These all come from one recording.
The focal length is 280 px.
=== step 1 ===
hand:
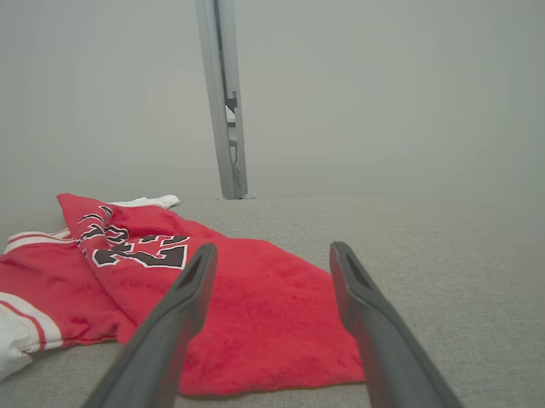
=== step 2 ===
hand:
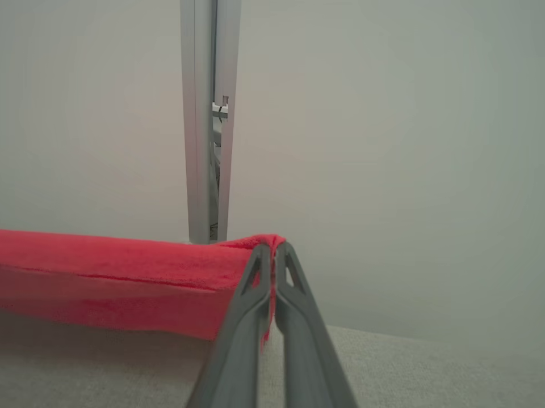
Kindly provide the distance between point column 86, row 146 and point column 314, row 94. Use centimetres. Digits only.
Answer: 36.4
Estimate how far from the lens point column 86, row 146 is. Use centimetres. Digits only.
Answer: 44.3
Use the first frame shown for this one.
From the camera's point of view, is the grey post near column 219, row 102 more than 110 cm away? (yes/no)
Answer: No
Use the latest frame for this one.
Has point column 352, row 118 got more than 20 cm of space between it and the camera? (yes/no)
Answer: Yes
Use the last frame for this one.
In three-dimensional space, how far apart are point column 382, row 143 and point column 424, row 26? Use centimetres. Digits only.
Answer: 13.8
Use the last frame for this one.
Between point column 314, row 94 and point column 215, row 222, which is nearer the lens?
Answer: point column 314, row 94
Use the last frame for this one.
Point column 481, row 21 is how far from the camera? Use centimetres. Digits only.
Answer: 30.1
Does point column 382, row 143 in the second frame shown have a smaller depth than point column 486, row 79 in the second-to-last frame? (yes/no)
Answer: Yes
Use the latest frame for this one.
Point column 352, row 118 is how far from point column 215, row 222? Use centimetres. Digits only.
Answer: 28.1
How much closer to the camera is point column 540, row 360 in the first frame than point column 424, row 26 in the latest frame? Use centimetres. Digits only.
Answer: 11.6
